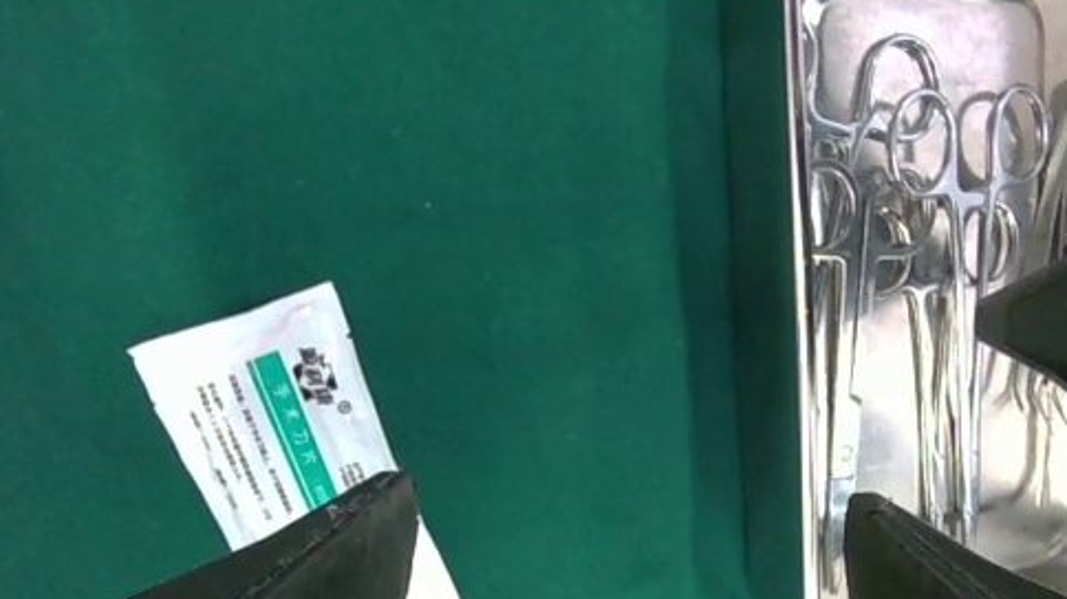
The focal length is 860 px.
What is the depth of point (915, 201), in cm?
26.8
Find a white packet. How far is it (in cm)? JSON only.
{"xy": [261, 401], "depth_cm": 20.4}
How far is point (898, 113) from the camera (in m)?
0.26
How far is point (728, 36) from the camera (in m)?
0.23
